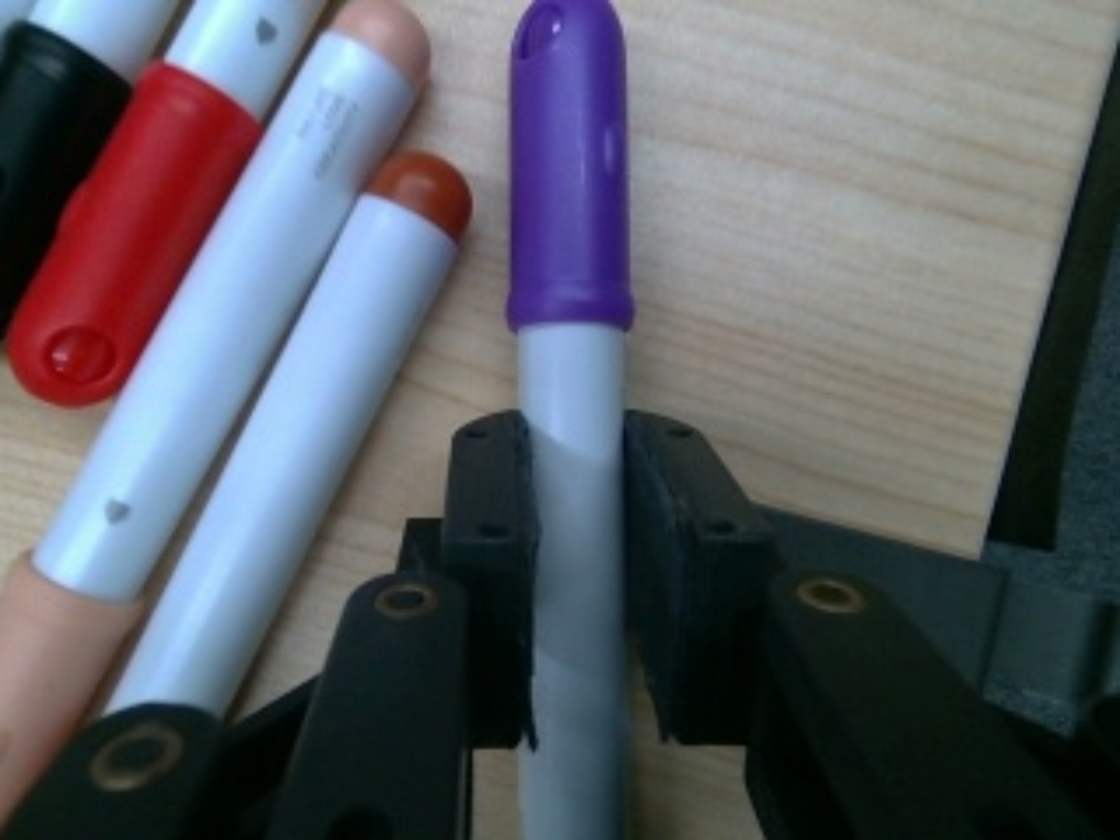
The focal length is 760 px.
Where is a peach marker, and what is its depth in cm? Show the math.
Position in the image: (201, 421)
Endpoints: (112, 403), (212, 460)
Span in the image = √((212 - 112)² + (460 - 403)²) = 115 px
Real span ≈ 1.5 cm
Depth = focal length × real span / span in the image = 760 × 1.5 / 115 = 9.9 cm
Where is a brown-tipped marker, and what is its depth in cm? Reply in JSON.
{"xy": [327, 421], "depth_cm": 10.2}
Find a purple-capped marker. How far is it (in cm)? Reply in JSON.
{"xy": [572, 330], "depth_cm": 8.4}
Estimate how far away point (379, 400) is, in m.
0.11
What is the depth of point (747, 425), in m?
0.11
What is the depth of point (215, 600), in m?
0.10
